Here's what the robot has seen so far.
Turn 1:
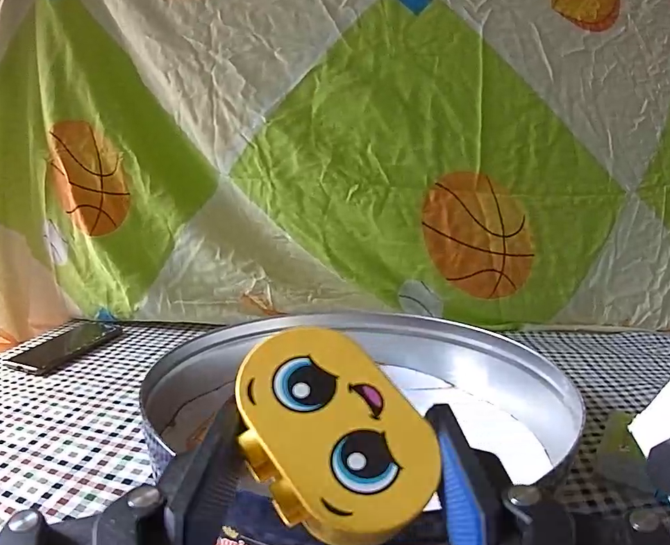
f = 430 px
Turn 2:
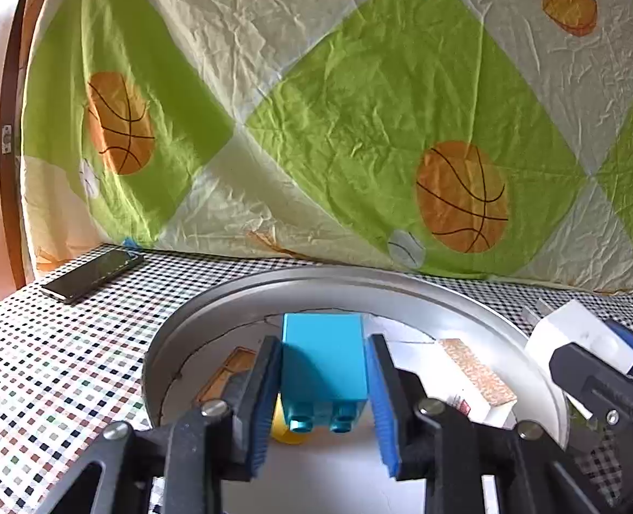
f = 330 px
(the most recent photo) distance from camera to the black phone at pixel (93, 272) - 15.0 in
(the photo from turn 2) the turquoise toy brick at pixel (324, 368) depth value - 4.6 in
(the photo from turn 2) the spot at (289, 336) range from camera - 5.0 in
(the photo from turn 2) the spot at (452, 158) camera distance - 16.1 in
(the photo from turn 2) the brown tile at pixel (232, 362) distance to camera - 9.3 in
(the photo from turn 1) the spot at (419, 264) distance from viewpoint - 20.7 in
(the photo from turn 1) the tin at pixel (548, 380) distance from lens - 10.1 in
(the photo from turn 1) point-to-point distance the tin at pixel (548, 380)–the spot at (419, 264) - 11.1 in
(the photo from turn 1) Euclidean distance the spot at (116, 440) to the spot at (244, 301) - 11.7 in
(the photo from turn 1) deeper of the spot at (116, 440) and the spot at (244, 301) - the spot at (244, 301)
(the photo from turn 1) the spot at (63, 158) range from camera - 18.9 in
